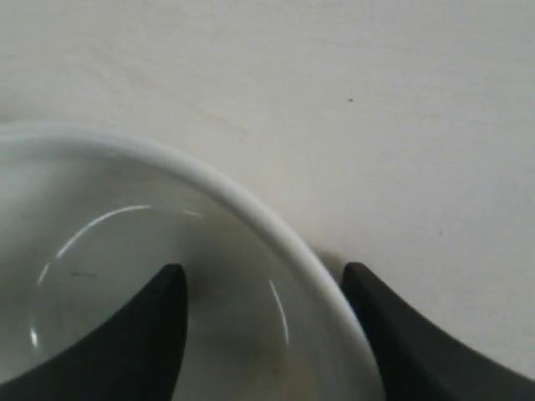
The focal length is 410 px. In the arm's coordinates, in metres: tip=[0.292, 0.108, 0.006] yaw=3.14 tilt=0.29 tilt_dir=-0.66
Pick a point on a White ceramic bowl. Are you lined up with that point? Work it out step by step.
White ceramic bowl: pixel (103, 208)
Spot straight below the gripper: (267, 287)
Error right in the image ≈ -0.049 m
Error up in the image ≈ 0.023 m
Image right, in the arm's axes = (cos(yaw), sin(yaw)) = (cos(3.14), sin(3.14)) = (-1.000, 0.002)
Image up, in the arm's axes = (-sin(yaw), cos(yaw)) = (-0.002, -1.000)
Move = error right * image right + error up * image up = -0.049 * (-1.000, 0.002) + 0.023 * (-0.002, -1.000) = (0.049, -0.023) m
Target = tip + move = (0.292, 0.108) + (0.049, -0.023) = (0.341, 0.085) m
Length of the move = sqrt(0.049^2 + (-0.023)^2) = 0.054 m
Lined up (within 0.02 m)? 0.054 >= 0.02, so no
